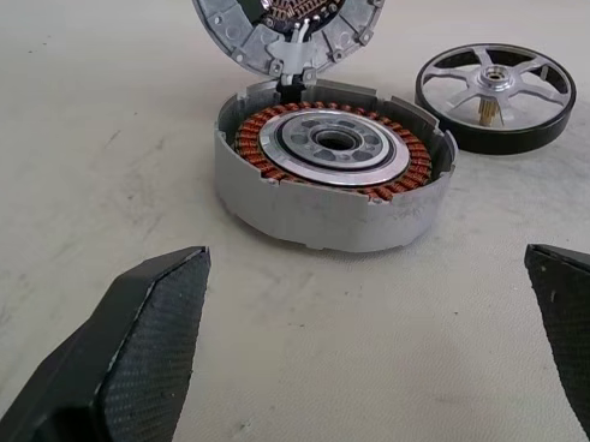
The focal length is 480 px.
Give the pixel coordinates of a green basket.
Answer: Not in frame
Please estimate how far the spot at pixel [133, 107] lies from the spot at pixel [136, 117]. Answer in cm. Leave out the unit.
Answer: 1.0
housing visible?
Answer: Yep
